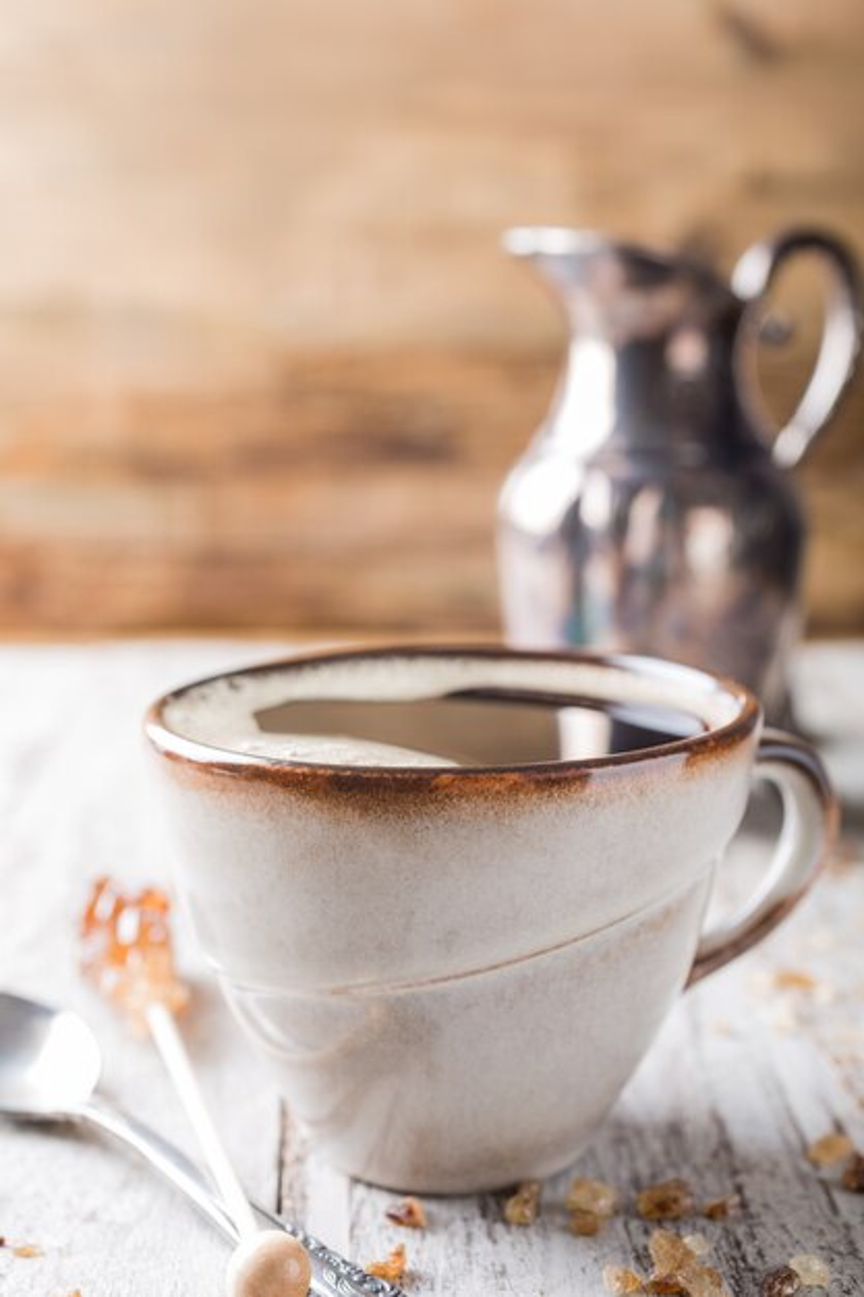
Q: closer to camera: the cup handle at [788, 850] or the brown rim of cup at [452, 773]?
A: The brown rim of cup.
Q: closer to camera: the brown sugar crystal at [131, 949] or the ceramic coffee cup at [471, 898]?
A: The ceramic coffee cup.
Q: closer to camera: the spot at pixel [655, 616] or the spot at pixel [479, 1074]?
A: The spot at pixel [479, 1074].
